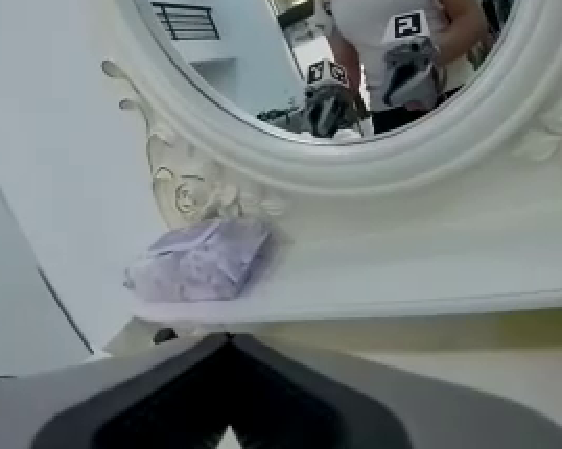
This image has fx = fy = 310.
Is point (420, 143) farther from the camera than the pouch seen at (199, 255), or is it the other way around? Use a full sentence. Looking at point (420, 143) and the pouch seen at (199, 255), the one further back is the pouch seen at (199, 255).
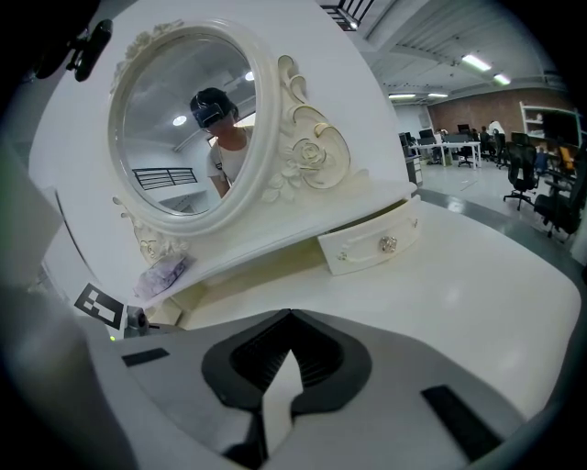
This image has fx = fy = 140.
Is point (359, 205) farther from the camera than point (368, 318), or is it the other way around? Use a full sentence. Looking at point (359, 205) and point (368, 318), the one further back is point (359, 205).
